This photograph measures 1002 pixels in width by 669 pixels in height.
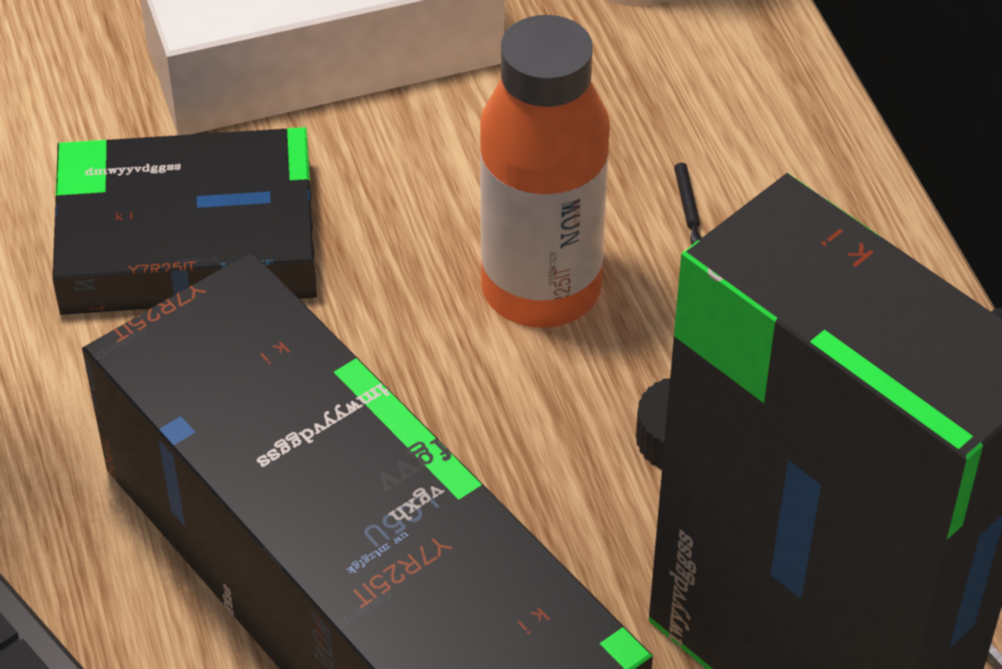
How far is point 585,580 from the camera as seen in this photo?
793 millimetres

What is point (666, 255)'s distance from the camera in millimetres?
885

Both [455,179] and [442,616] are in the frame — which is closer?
[442,616]

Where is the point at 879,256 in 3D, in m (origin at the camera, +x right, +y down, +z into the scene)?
(0.101, -0.021, 0.644)

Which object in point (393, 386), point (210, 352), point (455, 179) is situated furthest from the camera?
point (455, 179)

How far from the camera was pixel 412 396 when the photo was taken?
84.2 cm

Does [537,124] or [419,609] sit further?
[537,124]

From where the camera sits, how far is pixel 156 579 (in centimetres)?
79.3

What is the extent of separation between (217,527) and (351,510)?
4.7 centimetres

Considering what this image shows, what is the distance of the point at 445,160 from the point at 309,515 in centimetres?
22.7

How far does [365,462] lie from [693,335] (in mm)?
128

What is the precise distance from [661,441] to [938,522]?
0.20 metres

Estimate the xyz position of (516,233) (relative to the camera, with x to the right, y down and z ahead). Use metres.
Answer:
(0.005, -0.034, 0.828)

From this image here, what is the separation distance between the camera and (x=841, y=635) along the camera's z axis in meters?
0.69

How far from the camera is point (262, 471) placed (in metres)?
0.74

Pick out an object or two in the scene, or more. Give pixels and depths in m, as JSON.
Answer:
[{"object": "box", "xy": [178, 215], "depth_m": 0.869}]

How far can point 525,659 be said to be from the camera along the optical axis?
0.69 metres

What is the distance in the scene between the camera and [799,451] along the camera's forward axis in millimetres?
657
